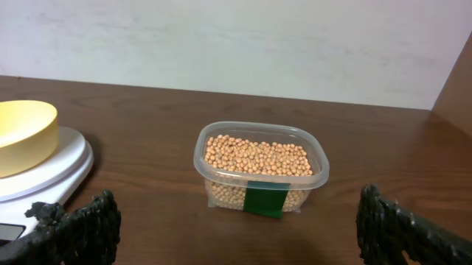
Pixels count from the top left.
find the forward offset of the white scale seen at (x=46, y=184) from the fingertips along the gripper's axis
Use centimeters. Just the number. 14.3
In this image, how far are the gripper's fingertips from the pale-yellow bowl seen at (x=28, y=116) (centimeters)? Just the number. 35.7
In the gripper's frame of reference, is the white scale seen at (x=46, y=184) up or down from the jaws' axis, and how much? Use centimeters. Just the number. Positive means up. -9.3
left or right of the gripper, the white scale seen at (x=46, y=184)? left
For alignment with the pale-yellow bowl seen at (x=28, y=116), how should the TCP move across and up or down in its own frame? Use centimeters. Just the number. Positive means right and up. -27.6, -4.2
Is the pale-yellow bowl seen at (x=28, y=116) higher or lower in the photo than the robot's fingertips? higher
